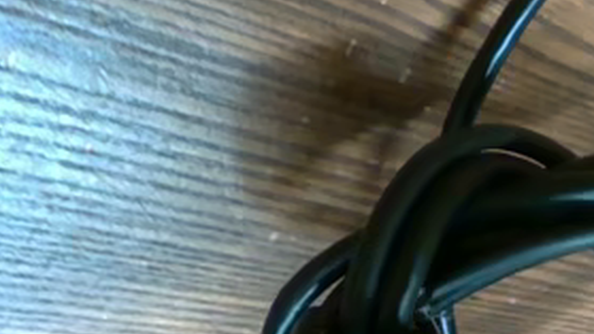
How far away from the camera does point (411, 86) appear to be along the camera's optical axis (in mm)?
128

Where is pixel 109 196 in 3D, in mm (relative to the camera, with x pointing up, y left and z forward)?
(-5, 33, 130)

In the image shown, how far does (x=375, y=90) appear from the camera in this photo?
0.127m

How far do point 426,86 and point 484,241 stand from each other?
41 millimetres

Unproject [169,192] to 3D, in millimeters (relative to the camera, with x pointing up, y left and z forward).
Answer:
(-4, 23, 132)

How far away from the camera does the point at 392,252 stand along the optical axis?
95 mm

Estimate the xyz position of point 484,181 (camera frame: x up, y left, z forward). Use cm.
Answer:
(-0.2, -2.7, 9.8)

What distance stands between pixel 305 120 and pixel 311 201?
0.020 meters

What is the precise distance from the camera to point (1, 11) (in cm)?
10.6

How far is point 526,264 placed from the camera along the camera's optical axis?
97 mm

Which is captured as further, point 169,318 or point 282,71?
point 169,318

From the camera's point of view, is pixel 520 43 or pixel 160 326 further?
pixel 160 326

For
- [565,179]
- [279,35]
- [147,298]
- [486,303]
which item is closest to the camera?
[565,179]

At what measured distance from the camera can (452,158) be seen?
0.099 meters

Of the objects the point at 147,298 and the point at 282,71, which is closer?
the point at 282,71

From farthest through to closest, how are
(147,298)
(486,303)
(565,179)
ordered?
(486,303), (147,298), (565,179)

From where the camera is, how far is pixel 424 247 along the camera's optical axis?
94 mm

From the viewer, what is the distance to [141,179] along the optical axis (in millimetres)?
129

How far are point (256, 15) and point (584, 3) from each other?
0.062 metres

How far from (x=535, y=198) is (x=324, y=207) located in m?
0.055

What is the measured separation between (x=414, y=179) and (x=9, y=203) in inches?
2.83

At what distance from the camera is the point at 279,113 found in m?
0.126

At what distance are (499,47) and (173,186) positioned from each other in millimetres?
65
